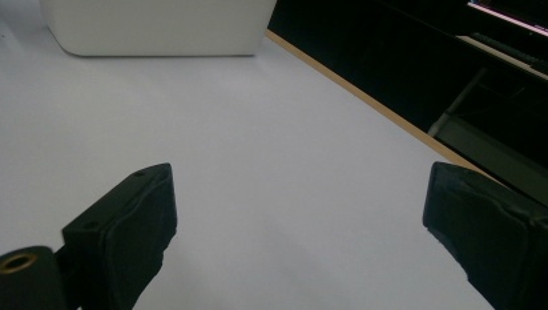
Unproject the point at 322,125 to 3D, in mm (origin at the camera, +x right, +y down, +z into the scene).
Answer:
(60, -36, 360)

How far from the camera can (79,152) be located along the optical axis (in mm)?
209

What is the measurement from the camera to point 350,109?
1.394ft

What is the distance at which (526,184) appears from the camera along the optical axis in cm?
142.6

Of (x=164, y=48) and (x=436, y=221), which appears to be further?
(x=164, y=48)

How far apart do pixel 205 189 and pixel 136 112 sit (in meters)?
0.107

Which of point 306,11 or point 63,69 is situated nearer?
point 63,69

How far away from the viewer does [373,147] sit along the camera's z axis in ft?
1.182

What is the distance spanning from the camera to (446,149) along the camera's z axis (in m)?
0.477

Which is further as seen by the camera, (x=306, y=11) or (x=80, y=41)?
(x=306, y=11)

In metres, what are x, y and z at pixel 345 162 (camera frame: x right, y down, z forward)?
(0.077, 0.009, 0.312)

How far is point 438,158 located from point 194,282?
0.363 meters

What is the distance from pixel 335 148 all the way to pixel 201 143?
152 mm

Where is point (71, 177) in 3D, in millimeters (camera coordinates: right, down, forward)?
(-135, 15, 191)

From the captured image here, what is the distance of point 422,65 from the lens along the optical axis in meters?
1.502

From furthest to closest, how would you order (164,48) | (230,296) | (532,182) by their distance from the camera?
(532,182)
(164,48)
(230,296)

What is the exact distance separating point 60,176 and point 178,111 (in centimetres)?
12.2

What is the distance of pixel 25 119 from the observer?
216 mm

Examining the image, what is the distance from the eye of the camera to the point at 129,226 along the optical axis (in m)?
0.066

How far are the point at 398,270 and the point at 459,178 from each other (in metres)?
0.167

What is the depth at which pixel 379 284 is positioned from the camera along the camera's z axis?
8.13 inches

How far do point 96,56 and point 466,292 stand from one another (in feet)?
1.365

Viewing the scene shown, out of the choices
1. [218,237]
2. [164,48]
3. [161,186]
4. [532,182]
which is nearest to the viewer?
[161,186]
